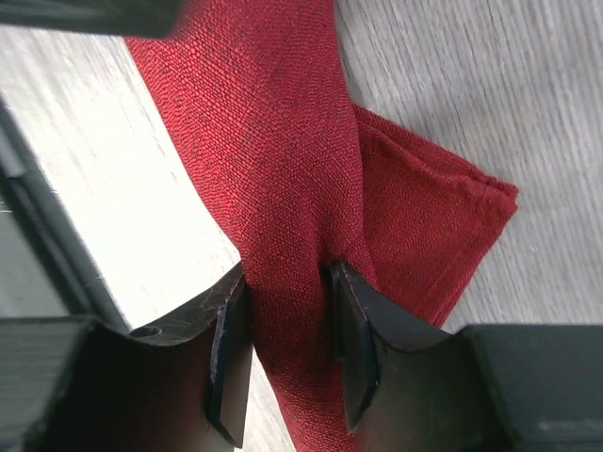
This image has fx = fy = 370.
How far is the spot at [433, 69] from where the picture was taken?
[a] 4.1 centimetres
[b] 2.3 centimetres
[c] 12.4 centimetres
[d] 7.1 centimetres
c
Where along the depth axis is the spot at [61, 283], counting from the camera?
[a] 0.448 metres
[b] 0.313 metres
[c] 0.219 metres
c
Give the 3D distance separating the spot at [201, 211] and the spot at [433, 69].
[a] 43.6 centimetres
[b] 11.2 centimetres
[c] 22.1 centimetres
b
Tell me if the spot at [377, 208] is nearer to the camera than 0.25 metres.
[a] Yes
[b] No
a
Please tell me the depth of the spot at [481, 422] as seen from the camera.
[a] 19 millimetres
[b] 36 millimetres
b
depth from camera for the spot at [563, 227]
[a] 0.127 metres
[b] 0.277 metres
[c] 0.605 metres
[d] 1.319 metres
a
